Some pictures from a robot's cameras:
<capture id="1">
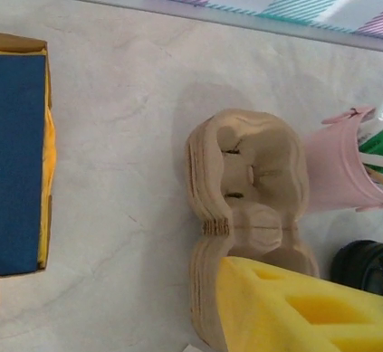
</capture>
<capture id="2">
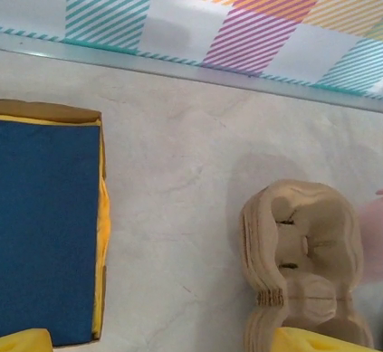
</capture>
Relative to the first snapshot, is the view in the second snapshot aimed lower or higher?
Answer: Higher.
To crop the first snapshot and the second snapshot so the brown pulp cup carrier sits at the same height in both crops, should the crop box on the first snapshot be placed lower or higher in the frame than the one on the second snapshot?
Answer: Higher.
